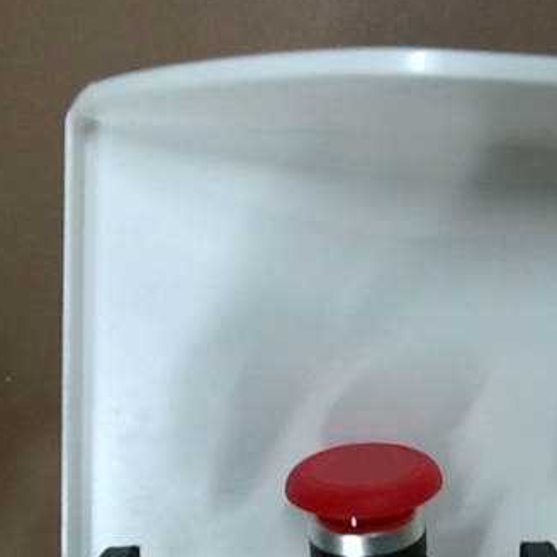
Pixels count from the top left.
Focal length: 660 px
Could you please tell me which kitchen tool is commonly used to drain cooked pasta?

A colander

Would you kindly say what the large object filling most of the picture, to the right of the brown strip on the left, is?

A white tray

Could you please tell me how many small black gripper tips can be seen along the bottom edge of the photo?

There are two black gripper tips.

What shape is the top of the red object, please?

The top of the red object is round.

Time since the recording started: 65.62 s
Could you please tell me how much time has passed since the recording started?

65.62 seconds have passed since the recording started.

What is the true length of the button near <365, 489>, not its size in pixels?

1.6 in.

How far does the button near <365, 489> lie from the point of view of this shot?

6.4 in.

